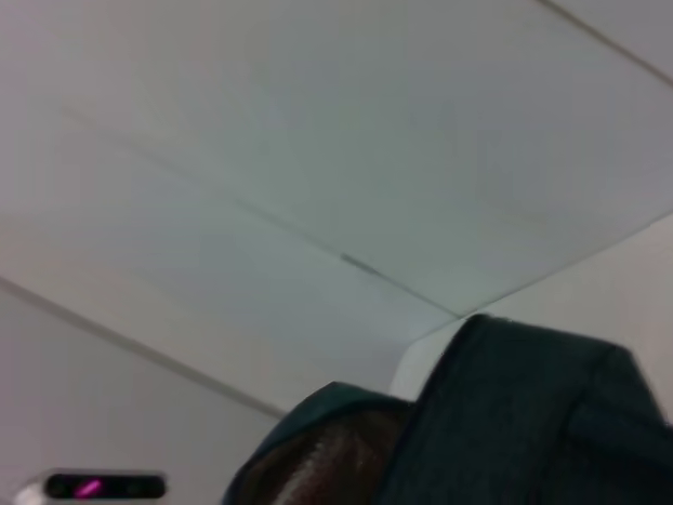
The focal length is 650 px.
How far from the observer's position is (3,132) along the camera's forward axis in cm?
69.2

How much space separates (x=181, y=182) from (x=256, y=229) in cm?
8.9

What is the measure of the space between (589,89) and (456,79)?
0.260 ft

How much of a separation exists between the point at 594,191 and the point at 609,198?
12 millimetres

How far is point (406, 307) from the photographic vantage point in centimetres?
71.9

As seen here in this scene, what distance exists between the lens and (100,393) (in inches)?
50.47

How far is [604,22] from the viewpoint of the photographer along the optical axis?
34.5 cm

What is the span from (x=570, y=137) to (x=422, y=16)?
126mm

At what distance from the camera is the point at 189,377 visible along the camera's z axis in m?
1.322

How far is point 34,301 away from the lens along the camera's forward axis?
128.9 centimetres

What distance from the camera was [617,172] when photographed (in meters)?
0.435

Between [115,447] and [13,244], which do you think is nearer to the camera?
[13,244]

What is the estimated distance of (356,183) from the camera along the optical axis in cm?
54.5

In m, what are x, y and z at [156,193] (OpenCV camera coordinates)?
(-0.187, -0.062, 0.686)

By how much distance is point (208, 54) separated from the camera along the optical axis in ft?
1.545

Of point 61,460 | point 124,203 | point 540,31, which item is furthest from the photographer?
point 61,460

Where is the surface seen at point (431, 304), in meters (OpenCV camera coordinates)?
(0.101, 0.055, 0.696)

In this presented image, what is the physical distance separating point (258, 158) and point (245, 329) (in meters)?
0.458

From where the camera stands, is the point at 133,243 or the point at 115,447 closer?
the point at 133,243

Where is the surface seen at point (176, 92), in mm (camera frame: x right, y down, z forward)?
(-126, -126, 521)

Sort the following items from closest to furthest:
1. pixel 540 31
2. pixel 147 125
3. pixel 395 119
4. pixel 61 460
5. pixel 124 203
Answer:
pixel 540 31 → pixel 395 119 → pixel 147 125 → pixel 124 203 → pixel 61 460

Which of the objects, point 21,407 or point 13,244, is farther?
point 21,407

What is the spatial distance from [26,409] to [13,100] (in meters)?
0.809
